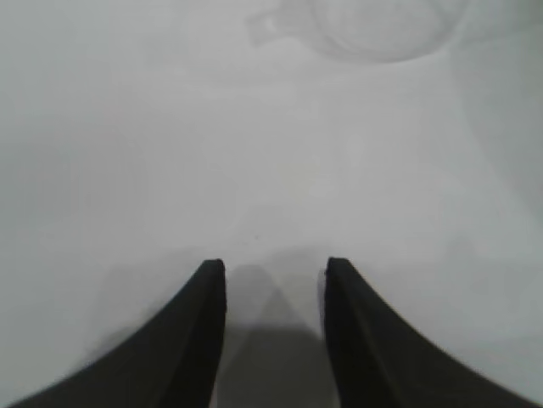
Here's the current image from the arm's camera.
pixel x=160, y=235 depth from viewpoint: 15.3 cm
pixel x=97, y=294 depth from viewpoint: 14.4 cm
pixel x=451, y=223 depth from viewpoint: 15.0 cm
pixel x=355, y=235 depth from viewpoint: 15.0 cm
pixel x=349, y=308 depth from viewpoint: 9.5 cm
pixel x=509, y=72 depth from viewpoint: 17.7 cm
